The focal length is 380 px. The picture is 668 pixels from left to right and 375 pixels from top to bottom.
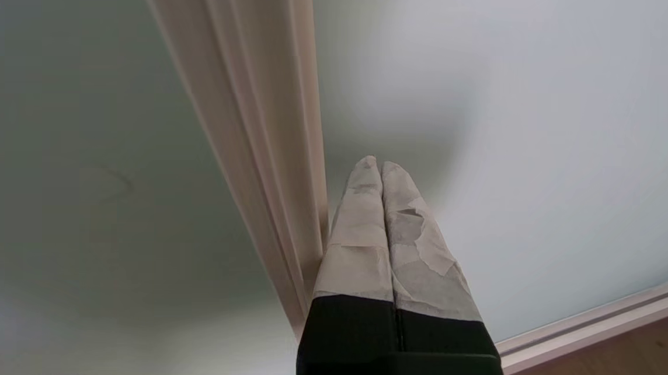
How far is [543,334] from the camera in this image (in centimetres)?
70.2

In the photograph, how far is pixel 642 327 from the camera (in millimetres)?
801

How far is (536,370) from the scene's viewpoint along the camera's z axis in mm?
730

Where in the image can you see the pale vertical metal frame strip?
(271,157)

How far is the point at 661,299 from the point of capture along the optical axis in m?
0.79

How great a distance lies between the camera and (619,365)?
29.91 inches

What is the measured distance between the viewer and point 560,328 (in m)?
0.71

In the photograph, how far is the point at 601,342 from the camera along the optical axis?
0.79 m

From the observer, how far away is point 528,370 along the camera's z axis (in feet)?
2.37
